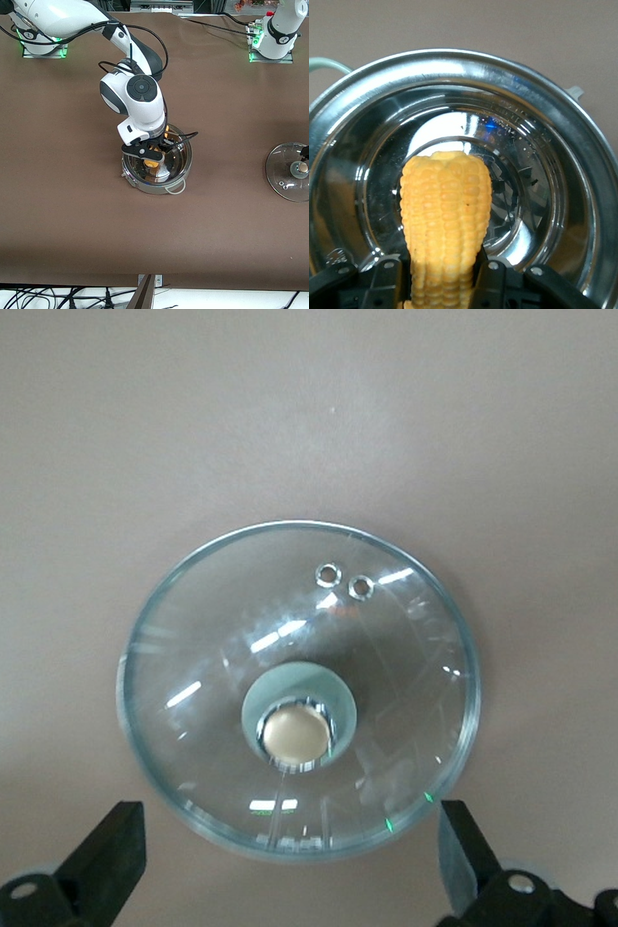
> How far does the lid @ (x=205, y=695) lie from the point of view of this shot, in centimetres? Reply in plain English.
33.4cm, roughly.
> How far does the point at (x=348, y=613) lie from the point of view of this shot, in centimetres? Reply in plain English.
32.1cm, roughly.
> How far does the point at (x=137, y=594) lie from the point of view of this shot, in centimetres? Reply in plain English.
32.3cm, roughly.
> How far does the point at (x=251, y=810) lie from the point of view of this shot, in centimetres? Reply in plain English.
35.1cm, roughly.
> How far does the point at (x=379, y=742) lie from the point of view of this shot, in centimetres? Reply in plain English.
33.8cm, roughly.
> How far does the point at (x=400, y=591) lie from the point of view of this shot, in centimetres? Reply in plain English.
31.8cm, roughly.
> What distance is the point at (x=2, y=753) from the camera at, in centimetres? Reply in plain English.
It's about 34.7cm away.
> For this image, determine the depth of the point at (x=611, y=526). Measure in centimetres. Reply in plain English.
Looks like 30.8cm.
